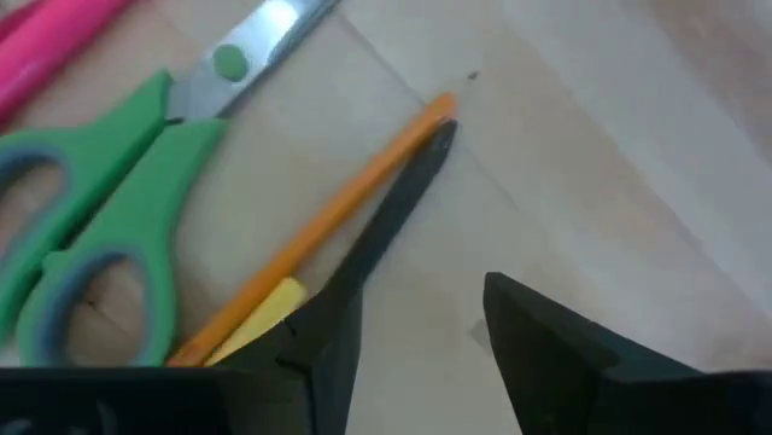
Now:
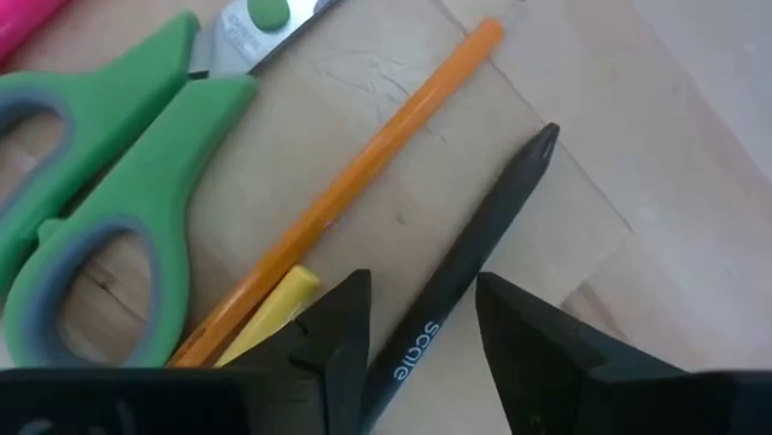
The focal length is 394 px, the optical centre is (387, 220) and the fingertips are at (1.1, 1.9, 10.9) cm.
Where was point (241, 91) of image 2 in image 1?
[213, 132]
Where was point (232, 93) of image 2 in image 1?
[205, 134]
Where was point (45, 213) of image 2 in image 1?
[48, 247]
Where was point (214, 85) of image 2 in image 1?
[189, 128]
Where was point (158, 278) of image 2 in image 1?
[149, 296]
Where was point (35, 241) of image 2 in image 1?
[40, 271]
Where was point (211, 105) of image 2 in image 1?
[187, 146]
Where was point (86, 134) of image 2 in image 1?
[82, 179]
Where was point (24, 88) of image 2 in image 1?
[24, 144]
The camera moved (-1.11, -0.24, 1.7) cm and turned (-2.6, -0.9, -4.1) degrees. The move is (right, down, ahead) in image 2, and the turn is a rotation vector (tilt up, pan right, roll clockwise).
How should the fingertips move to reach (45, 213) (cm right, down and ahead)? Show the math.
Match in image 1: (48, 247)
Lens distortion: small
Corrected for the turn = (48, 247) rotated by (2.6, 0.9, 4.1) degrees = (58, 205)
Disparity in x = 58 - 45 = 13 px
Pixels from centre = 58 - 387 = -329 px
Depth = (focal length × move right - pixels from centre × move ahead) / disparity = (394 × (-1.11) - (-329) × 1.7) / 13 = (-437.34 - (-559.3)) / 13 = 121.96 / 13 = 9.4 cm
Right of the camera ≈ -8.3 cm
Down from the camera ≈ -0.2 cm
Offset = (right, down, depth) - fingertips = (-8.3, -0.2, 9.4) - (1.1, 1.9, 10.9) = (-9.4, -2.1, -1.5) cm
Between the fingers? no
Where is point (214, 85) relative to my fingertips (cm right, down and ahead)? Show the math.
Match in image 1: (189, 128)
Lens distortion: small
Corrected for the turn = (189, 128) rotated by (2.6, 0.9, 4.1) degrees = (202, 96)
Disparity in x = 202 - 214 = -12 px
Pixels from centre = 202 - 387 = -185 px
Depth = (focal length × move right - pixels from centre × move ahead) / disparity = (394 × (-1.11) - (-185) × 1.7) / (-12) = (-437.34 - (-314.5)) / (-12) = -122.84 / (-12) = 10.2 cm
Right of the camera = (x - centre x) × depth / focal length = (214 - 387) × 10.2 / 394 = -4.5 cm
Down from the camera = (y - centre y) × depth / focal length = (85 - 220) × 10.2 / 394 = -3.5 cm
Offset = (right, down, depth) - fingertips = (-4.5, -3.5, 10.2) - (1.1, 1.9, 10.9) = (-5.6, -5.4, -0.7) cm
Between the fingers? no
